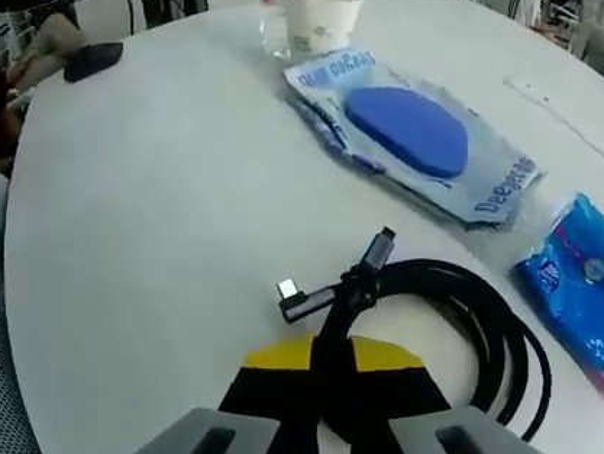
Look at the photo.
From the white table @ column 141, row 227 to the large wipes pack @ column 423, row 139 it is 7.7 inches.
The distance of the paper cup @ column 322, row 16 from the surface at column 358, row 250 is about 7.7 inches.
From the camera's viewpoint, the closer of the white table @ column 141, row 227 and the surface at column 481, row 316 is the surface at column 481, row 316.
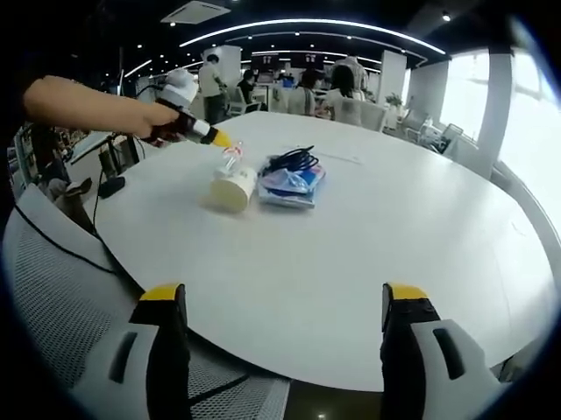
From the table @ column 369, row 262 to the surface at column 198, row 290 it is 9.7 inches.
The distance of the surface at column 379, row 152 from the white cup @ column 233, row 190 is about 24.0 inches.
From the camera's viewpoint, the closer of the surface at column 379, row 152 and the white cup @ column 233, row 190 is the white cup @ column 233, row 190.
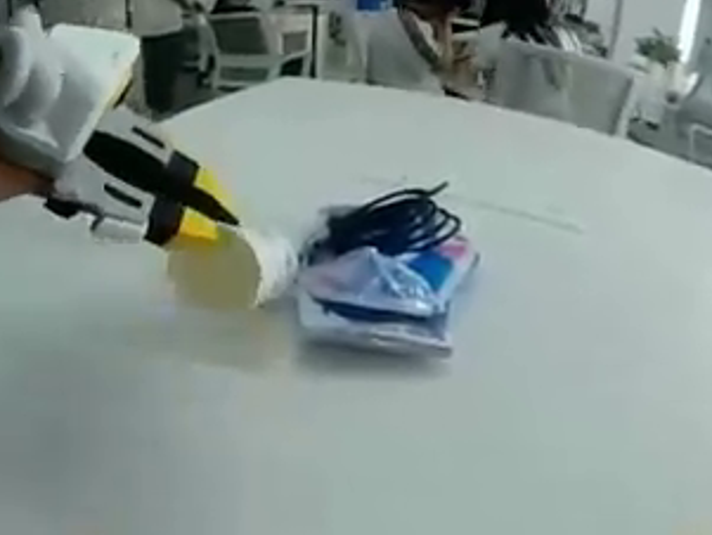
From the surface at column 117, row 413 to the surface at column 223, row 157 it is 18.9 inches.
The distance of the surface at column 195, row 65 from the surface at column 329, row 285 is about 131.7 inches.
From the camera's viewpoint, the closer of the surface at column 223, row 157 and the surface at column 329, row 285 is the surface at column 329, row 285.
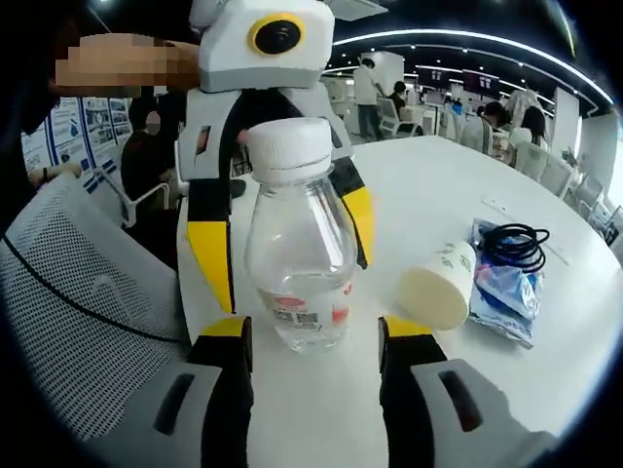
From the bottle @ column 297, row 253 to the paper cup @ column 438, row 283 it is 5.1 inches.
The distance of the surface at column 274, row 247 from the surface at column 287, row 230 is about 0.4 inches.
From the camera's viewpoint, the closer of the paper cup @ column 438, row 283 and the bottle @ column 297, row 253 is the bottle.
